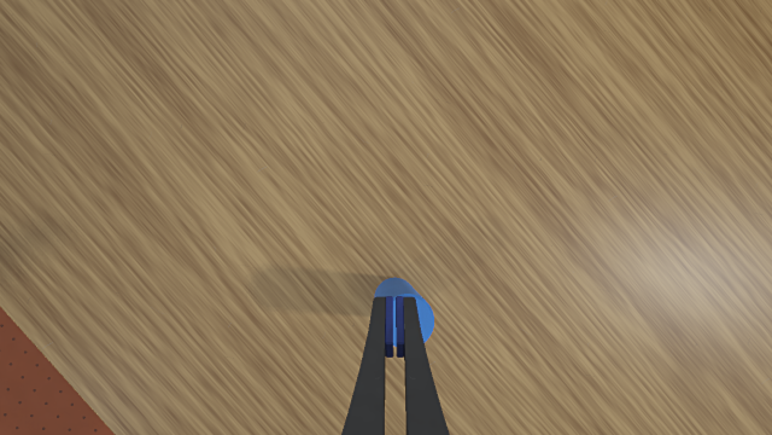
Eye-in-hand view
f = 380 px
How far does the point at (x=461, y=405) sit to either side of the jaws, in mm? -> Right: 51 millimeters.
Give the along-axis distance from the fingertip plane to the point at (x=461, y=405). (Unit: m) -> 0.049 meters.
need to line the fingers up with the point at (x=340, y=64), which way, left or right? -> Left.
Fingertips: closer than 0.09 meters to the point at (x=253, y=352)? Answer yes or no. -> No.
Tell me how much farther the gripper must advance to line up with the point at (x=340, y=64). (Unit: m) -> 0.210 meters.
